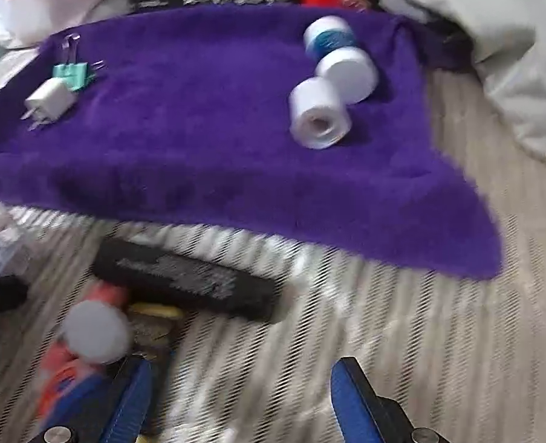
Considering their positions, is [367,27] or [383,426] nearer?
[383,426]

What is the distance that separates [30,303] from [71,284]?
0.027m

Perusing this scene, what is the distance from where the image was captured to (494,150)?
0.717ft

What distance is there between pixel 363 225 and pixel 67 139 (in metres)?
0.214

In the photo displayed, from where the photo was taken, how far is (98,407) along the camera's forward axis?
0.075m

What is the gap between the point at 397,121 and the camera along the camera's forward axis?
0.225 metres

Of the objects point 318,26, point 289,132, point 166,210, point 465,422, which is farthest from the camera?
point 318,26

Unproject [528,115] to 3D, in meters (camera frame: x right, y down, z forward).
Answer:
(0.172, -0.077, 0.201)

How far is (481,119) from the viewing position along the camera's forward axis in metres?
0.239

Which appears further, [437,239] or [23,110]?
[23,110]

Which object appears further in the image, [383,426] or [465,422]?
[465,422]

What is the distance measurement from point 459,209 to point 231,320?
0.367ft

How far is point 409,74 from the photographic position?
21.1 centimetres

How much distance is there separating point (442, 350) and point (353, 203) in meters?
0.074

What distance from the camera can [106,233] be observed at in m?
0.187

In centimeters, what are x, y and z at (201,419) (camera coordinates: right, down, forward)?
(-2.7, 7.6, 12.8)

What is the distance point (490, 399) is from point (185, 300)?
0.137 m

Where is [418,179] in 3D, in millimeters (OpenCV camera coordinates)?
(61, -19, 148)

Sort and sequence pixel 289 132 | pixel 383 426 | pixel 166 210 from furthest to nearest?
pixel 289 132
pixel 166 210
pixel 383 426

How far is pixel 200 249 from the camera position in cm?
17.7

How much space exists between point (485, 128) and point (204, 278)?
22.2 cm

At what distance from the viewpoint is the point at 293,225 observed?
16.9 cm

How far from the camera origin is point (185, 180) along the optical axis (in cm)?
16.6
